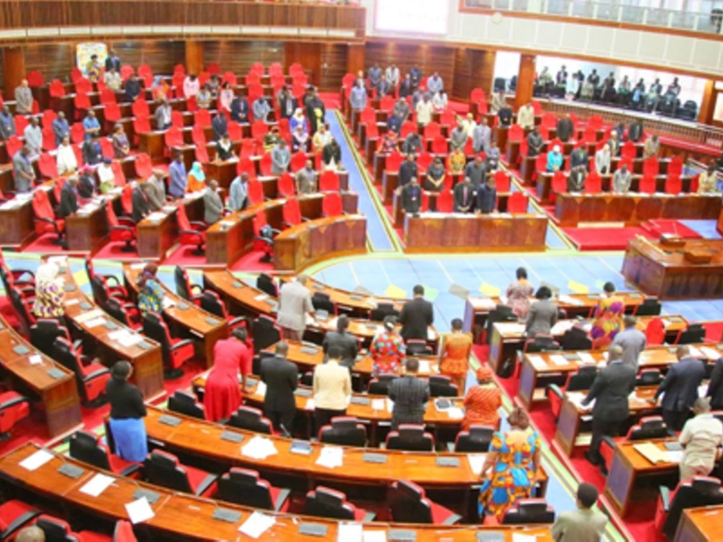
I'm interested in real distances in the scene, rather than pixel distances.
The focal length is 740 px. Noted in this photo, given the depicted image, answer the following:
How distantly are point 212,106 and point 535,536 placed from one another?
16.2 meters

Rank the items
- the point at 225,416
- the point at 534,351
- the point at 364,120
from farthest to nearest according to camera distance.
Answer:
the point at 364,120
the point at 534,351
the point at 225,416

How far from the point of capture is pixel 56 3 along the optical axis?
17813 millimetres

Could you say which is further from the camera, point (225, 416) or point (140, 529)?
point (225, 416)

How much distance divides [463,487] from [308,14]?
18738mm

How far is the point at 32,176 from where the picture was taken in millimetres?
13538

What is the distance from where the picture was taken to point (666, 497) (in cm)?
665

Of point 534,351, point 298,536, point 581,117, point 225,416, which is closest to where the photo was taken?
point 298,536

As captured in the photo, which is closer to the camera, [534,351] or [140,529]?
[140,529]

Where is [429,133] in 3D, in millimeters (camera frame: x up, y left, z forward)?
(3443, -1699, 18380)

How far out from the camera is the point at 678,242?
13.7 metres

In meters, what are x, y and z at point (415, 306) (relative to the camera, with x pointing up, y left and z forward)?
(-0.44, -0.67, 9.11)

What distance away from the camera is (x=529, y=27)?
2272 centimetres

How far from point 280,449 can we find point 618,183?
1222cm

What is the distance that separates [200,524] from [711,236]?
1386 cm

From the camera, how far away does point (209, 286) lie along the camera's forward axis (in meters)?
10.7

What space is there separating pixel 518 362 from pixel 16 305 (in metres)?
6.39

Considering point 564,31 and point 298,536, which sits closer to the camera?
point 298,536

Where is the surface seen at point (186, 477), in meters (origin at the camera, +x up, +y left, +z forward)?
(-1.70, 1.43, 6.12)

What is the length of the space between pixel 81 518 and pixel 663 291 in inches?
411

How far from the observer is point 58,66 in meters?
21.9

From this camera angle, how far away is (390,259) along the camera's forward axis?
13919 mm

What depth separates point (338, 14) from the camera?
74.7 ft
